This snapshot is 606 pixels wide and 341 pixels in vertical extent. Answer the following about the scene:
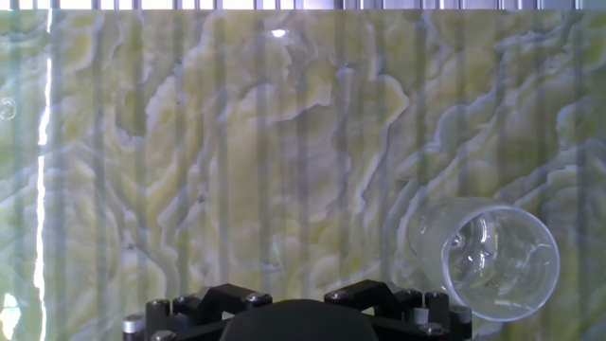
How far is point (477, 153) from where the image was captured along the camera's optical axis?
0.427 meters

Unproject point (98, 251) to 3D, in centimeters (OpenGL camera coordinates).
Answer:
(-20.2, -8.3, -42.0)

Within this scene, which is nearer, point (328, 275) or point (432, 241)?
point (432, 241)

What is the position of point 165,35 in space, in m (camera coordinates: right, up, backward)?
(-0.138, 0.129, -0.421)

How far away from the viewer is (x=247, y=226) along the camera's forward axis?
0.423 m

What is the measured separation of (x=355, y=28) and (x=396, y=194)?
170mm

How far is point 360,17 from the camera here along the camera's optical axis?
426 millimetres

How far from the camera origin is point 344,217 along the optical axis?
0.426 m

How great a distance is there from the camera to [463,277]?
393 millimetres

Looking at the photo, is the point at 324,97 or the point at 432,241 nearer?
the point at 432,241

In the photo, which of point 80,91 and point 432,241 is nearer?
point 432,241

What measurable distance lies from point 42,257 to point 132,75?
0.649 ft

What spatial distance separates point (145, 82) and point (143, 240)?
0.154 meters

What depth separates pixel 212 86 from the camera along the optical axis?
422mm

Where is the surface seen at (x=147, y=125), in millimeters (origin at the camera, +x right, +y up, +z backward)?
(-156, 40, -421)

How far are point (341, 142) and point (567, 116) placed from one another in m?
0.228

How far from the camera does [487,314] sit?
298 mm

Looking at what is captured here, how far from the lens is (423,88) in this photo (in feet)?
1.398

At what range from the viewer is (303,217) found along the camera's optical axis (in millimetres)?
425

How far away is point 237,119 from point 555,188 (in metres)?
0.324

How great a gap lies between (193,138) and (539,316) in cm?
38.7
